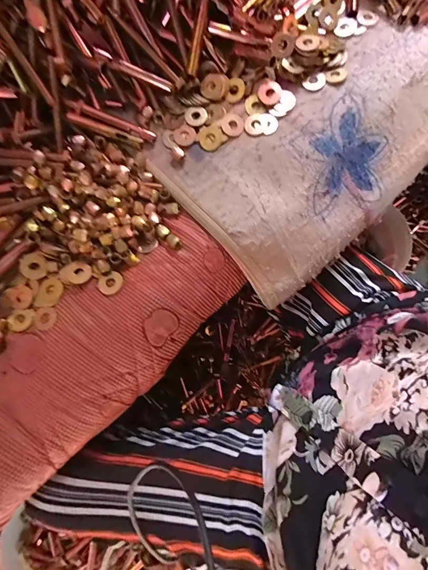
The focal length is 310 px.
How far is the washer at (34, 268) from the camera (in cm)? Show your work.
Edge pixels: (18, 267), (47, 267)
Real span ≈ 3.0 cm
Span in the image = 47 - 18 = 29 px
Distance from the camera = focal length * real span / span in the image = 310 * 3.0 / 29 = 32.1 cm
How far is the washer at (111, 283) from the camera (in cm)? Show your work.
Edge pixels: (98, 289), (122, 277)
Real span ≈ 2.7 cm
Span in the image = sqrt((122 - 98)^2 + (289 - 277)^2) = 27 px
Distance from the camera = focal length * real span / span in the image = 310 * 2.7 / 27 = 31.0 cm
